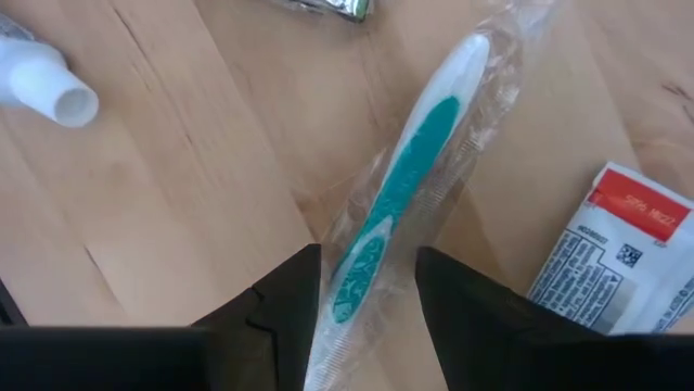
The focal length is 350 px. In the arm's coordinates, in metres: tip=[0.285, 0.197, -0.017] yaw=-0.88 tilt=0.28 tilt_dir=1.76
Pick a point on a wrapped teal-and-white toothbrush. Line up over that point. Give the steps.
Wrapped teal-and-white toothbrush: at (407, 186)
Spot straight below the gripper: (377, 256)
Error right in the picture ≈ 0.009 m
Error up in the picture ≈ 0.025 m
Picture right, in the arm's axes = (cos(yaw), sin(yaw)) = (cos(-0.88), sin(-0.88)) = (0.637, -0.771)
Picture up, in the arm's axes = (-sin(yaw), cos(yaw)) = (0.771, 0.637)
Move = error right × picture right + error up × picture up = 0.009 × (0.637, -0.771) + 0.025 × (0.771, 0.637) = (0.025, 0.009) m
Goal = tip + move = (0.285, 0.197) + (0.025, 0.009) = (0.310, 0.206) m
Length of the move = √(0.025² + 0.009²) = 0.027 m
Lined up already (within 0.02 m)? 0.027 ≥ 0.02, so no
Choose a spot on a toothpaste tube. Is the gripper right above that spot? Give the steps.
Toothpaste tube: at (622, 250)
Spot straight below the gripper: (377, 256)
Error right in the picture ≈ 0.059 m
Error up in the picture ≈ 0.012 m
Picture right, in the arm's axes = (cos(yaw), sin(yaw)) = (cos(-0.88), sin(-0.88)) = (0.637, -0.771)
Picture up, in the arm's axes = (-sin(yaw), cos(yaw)) = (0.771, 0.637)
Move = error right × picture right + error up × picture up = 0.059 × (0.637, -0.771) + 0.012 × (0.771, 0.637) = (0.047, -0.038) m
Goal = tip + move = (0.285, 0.197) + (0.047, -0.038) = (0.332, 0.159) m
Length of the move = √(0.047² + (-0.038)²) = 0.060 m
Lined up (within 0.02 m)? 0.060 ≥ 0.02, so no
